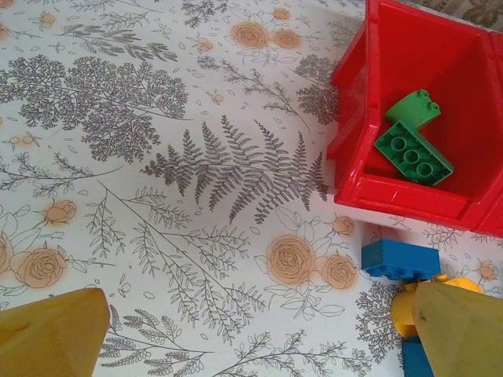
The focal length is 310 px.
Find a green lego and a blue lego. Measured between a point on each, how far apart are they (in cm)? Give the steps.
Green lego: pixel (416, 110), depth ≈ 29.4 cm
Blue lego: pixel (395, 259), depth ≈ 22.4 cm
Gap in the image plane ≈ 13.9 cm
Depth gap = 29.4 − 22.4 = 7.0 cm
Total distance = √(gap in the image plane² + depth gap²) = √(13.9² + 7.0²) = 15.6 cm
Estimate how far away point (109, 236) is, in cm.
22.2
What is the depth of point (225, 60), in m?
0.307
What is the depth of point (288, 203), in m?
0.260
